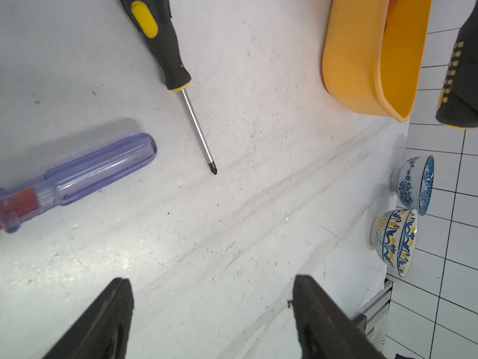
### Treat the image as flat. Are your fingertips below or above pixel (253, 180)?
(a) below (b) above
a

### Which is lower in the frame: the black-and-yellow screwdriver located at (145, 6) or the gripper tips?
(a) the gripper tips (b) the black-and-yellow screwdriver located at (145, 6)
a

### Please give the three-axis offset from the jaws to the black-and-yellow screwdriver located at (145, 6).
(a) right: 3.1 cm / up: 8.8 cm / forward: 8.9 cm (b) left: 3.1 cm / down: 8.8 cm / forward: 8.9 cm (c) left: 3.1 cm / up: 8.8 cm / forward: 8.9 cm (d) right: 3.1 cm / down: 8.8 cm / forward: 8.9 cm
c

